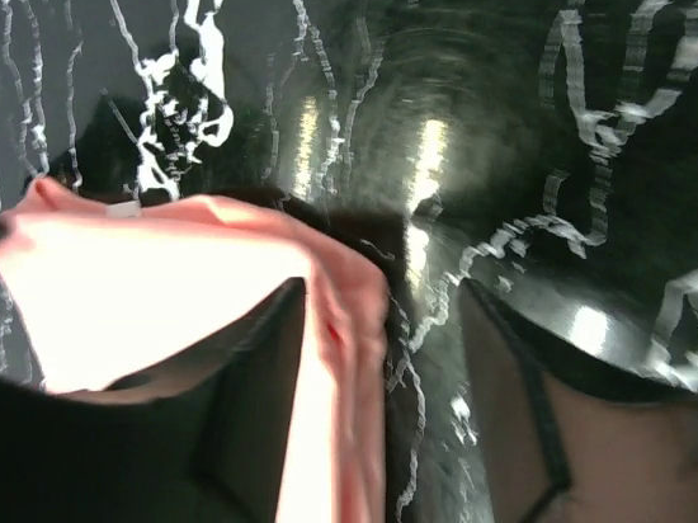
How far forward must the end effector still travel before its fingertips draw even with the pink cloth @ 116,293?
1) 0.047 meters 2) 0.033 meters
1) 0.047 meters
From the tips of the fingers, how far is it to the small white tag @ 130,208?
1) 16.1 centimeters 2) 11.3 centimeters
1) 16.1 centimeters
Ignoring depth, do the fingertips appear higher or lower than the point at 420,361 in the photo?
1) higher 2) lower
1) higher
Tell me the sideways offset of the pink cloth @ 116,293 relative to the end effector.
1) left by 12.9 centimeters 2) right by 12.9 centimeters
1) left by 12.9 centimeters
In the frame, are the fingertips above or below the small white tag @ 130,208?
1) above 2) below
2) below
